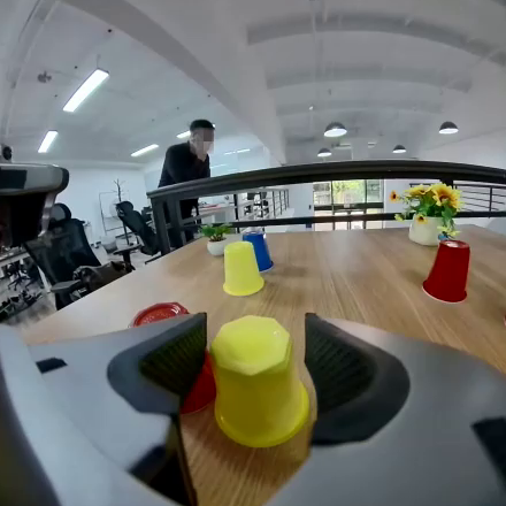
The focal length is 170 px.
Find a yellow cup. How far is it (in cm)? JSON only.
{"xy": [243, 281], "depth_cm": 27.8}
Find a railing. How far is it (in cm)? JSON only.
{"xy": [230, 181], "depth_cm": 79.3}
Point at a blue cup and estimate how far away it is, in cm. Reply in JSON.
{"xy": [255, 237], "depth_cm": 35.6}
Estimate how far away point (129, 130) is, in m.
4.16
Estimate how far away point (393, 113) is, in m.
3.98
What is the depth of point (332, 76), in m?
2.95
